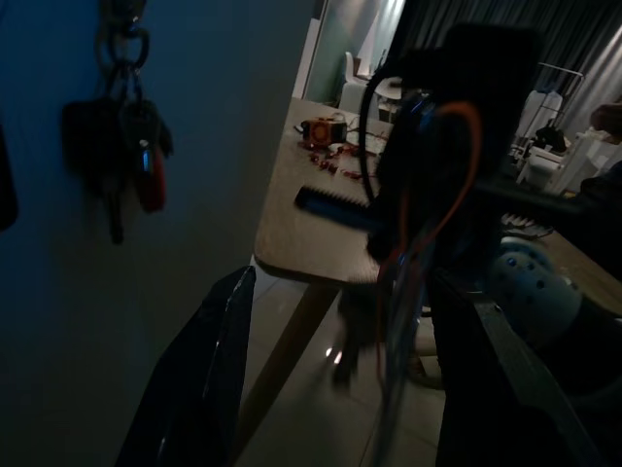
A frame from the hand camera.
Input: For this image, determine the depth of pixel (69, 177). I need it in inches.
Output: 7.4 in
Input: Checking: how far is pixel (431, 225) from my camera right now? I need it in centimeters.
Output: 14.6 cm
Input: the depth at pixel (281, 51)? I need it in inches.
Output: 12.5 in
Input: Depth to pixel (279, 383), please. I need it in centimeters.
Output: 65.4 cm
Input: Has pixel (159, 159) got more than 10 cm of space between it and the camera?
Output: yes
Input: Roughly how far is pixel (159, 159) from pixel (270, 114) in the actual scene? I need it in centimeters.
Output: 16.6 cm
